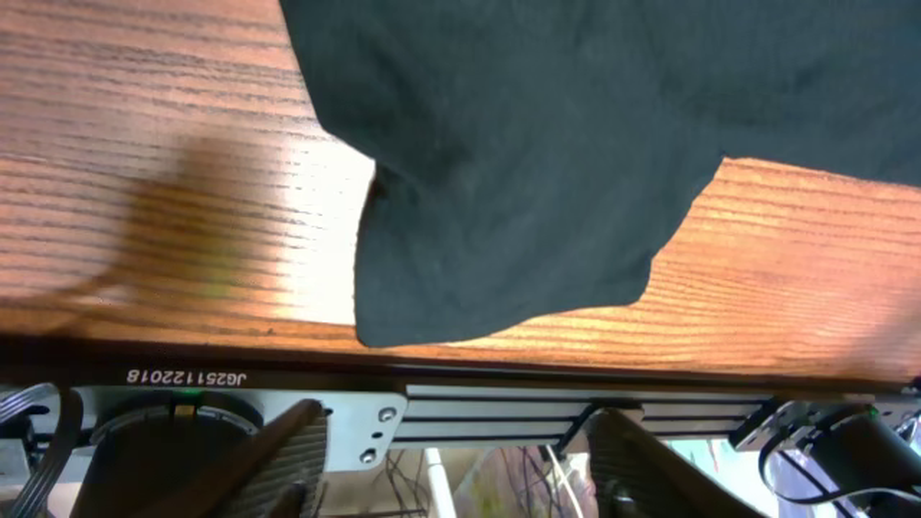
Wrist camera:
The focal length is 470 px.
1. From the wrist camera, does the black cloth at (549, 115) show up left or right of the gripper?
I'm going with right.
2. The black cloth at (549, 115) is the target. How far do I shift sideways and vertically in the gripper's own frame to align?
Shift 3.5 cm right and 4.2 cm up.
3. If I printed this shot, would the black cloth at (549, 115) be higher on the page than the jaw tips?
Yes.
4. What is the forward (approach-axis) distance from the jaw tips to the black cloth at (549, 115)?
12.3 cm along the approach axis.
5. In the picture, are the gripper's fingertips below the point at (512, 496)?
No.
